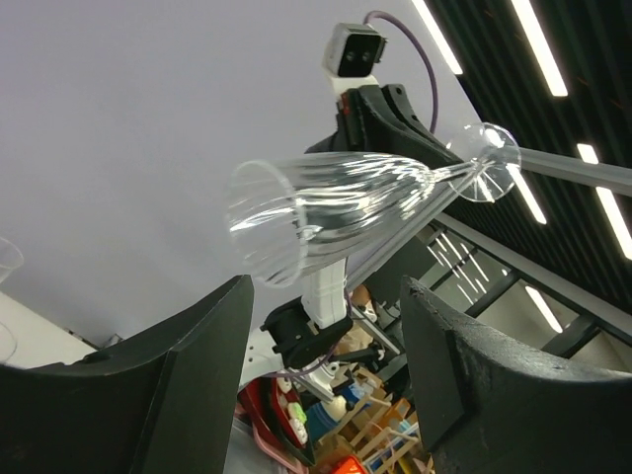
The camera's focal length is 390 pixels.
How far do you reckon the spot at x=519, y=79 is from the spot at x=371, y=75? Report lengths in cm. 251.4
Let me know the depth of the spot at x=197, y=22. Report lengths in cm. 67.5
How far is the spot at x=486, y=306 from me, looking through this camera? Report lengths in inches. 171.8
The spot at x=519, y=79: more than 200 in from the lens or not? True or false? false
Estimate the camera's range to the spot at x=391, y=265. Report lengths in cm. 107.3
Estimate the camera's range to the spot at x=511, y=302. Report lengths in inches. 167.5
